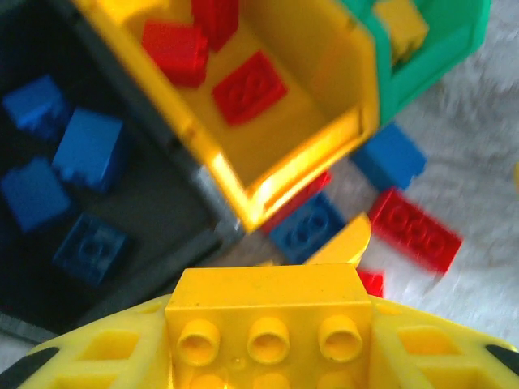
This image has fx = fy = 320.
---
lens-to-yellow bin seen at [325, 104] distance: 245mm
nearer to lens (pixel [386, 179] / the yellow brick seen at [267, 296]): the yellow brick seen at [267, 296]
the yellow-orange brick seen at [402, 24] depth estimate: 243mm
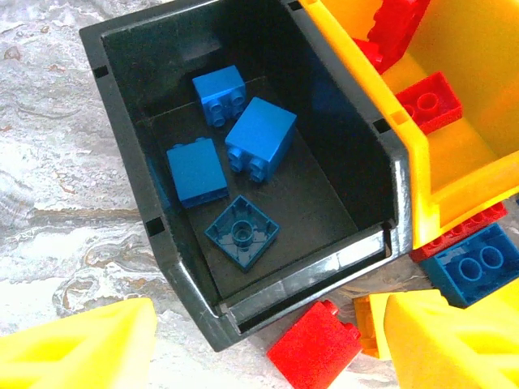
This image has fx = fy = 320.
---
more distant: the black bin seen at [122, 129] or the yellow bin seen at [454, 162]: the yellow bin
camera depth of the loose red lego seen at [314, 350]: 158mm
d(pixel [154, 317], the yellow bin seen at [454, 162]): 224mm
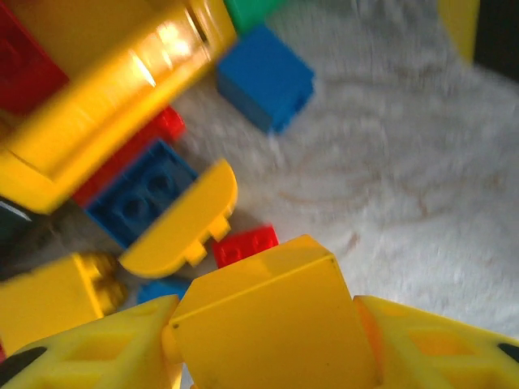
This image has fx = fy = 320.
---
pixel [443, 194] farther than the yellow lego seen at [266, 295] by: 120mm
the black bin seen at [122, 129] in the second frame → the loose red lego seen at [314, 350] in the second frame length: 142mm
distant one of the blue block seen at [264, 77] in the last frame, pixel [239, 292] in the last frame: the blue block seen at [264, 77] in the last frame
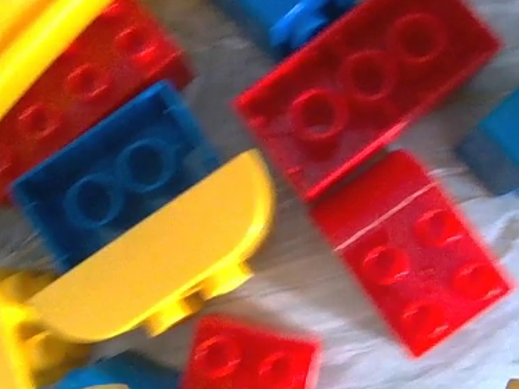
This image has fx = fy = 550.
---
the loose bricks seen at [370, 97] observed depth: 136mm
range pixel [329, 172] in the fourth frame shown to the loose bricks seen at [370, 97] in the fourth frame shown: 22mm
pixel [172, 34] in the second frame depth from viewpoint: 189mm
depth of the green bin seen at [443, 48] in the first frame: 233mm
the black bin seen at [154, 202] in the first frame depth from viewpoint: 227mm
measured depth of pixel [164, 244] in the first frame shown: 223mm
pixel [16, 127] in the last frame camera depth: 146mm
